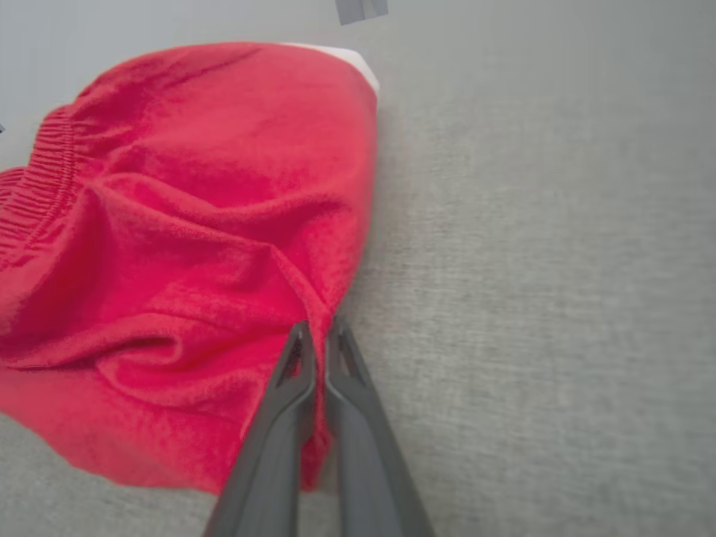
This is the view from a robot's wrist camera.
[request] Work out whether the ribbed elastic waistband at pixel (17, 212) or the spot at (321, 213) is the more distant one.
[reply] ribbed elastic waistband at pixel (17, 212)
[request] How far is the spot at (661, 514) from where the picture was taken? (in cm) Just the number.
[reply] 7.6
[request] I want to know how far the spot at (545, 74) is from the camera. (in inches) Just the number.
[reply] 7.2
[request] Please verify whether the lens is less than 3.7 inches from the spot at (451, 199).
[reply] No.
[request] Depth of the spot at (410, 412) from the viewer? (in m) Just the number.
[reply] 0.097
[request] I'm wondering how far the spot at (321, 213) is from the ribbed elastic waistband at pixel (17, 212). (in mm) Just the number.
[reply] 139
